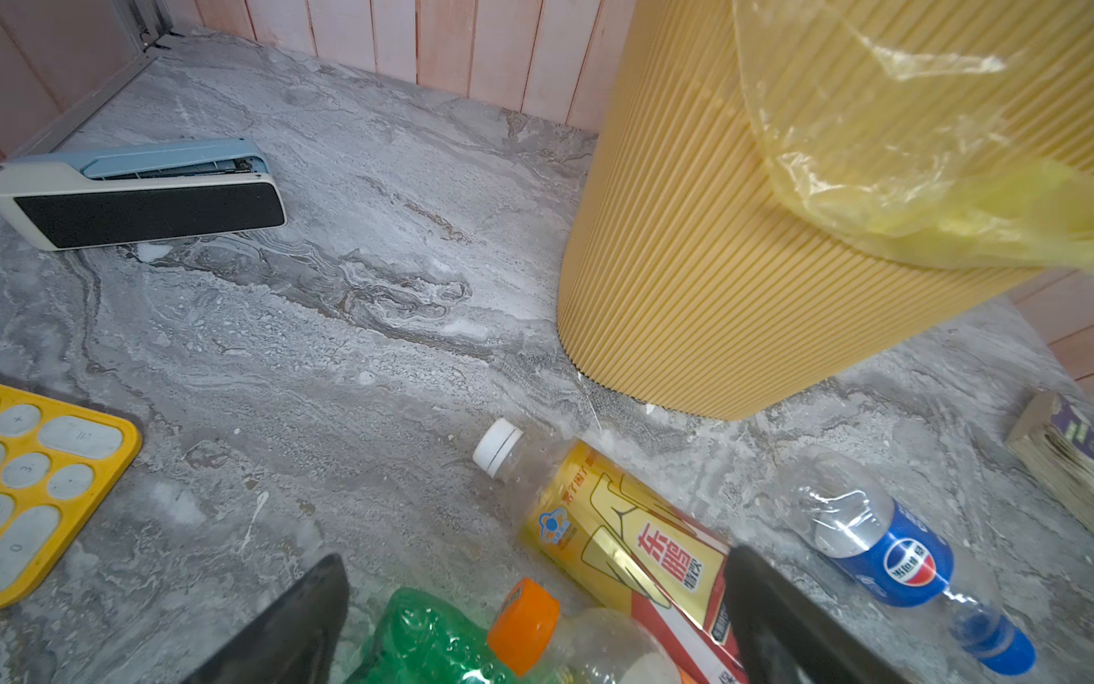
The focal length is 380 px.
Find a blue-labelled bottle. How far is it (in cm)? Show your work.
Position in the image: (887, 551)
Opposite edges: (881, 601), (935, 534)
Size in pixels = √((935 - 881)² + (601 - 534)²) = 86 px
Physical size ≈ 5.2 cm
Distance = focal length × physical size / size in pixels = 380 × 5.2 / 86 = 23.0 cm
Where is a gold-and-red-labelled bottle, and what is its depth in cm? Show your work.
Position in the image: (628, 534)
Opposite edges: (588, 590), (663, 499)
Size in pixels = √((663 - 588)² + (590 - 499)²) = 118 px
Physical size ≈ 5.8 cm
Distance = focal length × physical size / size in pixels = 380 × 5.8 / 118 = 18.7 cm
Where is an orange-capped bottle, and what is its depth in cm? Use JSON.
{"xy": [525, 625], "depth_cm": 15.4}
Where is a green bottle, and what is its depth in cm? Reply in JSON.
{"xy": [425, 639], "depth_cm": 16.7}
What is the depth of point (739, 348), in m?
0.230
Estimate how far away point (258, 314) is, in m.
0.270
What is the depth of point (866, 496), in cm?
24.3
